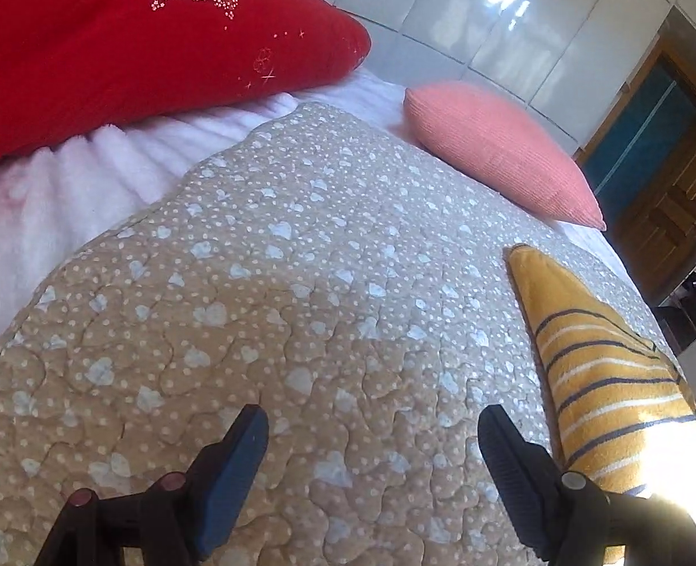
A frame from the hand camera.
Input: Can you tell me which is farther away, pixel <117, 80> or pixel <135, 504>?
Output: Probably pixel <117, 80>.
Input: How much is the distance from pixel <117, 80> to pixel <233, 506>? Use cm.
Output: About 31.7 cm, straight-line.
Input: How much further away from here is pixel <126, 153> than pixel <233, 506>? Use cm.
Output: 16.0 cm more distance.
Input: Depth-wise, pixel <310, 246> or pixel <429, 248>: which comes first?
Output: Pixel <310, 246> is closer to the camera.
